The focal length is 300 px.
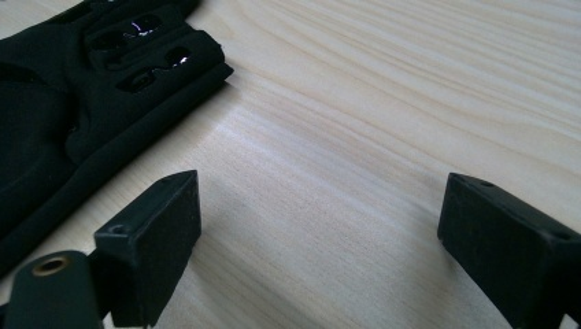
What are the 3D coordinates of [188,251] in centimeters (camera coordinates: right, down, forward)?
(-2.8, 2.4, 8.2)

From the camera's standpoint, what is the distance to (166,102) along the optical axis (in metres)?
0.120

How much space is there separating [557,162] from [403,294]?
82 mm

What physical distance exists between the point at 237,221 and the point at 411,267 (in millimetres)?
60

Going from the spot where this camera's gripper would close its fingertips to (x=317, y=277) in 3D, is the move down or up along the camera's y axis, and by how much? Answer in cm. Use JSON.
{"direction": "down", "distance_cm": 3.0}

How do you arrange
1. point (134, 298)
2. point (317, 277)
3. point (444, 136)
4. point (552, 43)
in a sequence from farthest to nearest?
point (552, 43), point (444, 136), point (317, 277), point (134, 298)

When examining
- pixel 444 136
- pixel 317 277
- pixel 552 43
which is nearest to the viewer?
pixel 317 277

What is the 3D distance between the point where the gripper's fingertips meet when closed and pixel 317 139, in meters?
0.019

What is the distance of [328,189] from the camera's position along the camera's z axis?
110mm

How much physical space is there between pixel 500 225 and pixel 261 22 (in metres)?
0.140

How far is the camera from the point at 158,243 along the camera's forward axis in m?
0.065

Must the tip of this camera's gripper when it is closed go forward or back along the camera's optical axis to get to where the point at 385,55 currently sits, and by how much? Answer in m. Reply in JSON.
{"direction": "forward", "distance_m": 0.031}

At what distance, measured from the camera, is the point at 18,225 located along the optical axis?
100mm

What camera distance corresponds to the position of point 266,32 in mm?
151

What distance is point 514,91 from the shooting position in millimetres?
131

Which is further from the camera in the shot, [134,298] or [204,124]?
[204,124]

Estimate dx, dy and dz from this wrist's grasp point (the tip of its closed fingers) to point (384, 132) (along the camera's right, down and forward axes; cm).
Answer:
(3.0, -2.0, 0.9)

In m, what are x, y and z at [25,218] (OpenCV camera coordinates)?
(-0.090, 0.018, 0.100)

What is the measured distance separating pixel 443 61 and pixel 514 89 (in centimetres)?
3.3

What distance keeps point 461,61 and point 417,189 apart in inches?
2.97

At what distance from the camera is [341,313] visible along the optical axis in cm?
9.0

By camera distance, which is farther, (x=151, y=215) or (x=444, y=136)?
(x=444, y=136)

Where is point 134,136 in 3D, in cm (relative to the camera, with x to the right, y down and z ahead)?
(-6.0, -1.1, 11.4)

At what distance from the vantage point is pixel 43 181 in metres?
0.102

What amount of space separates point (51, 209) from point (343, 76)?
0.126 meters

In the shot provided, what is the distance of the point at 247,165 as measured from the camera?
11.5 cm

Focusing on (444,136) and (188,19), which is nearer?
(444,136)
